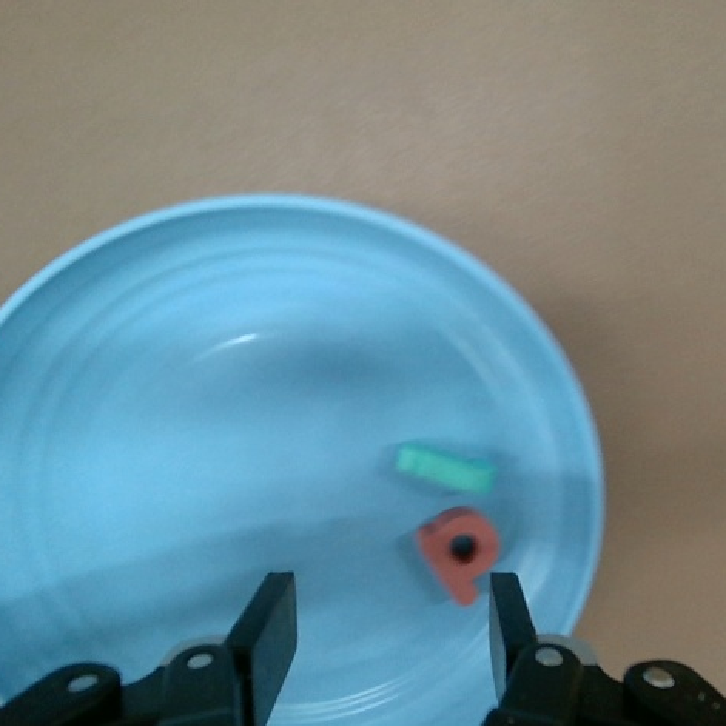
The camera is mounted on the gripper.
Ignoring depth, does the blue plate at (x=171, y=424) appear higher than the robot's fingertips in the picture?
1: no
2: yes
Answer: 2
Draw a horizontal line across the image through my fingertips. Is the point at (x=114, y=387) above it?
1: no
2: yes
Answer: 2
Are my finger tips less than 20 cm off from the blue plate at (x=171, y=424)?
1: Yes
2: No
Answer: 1
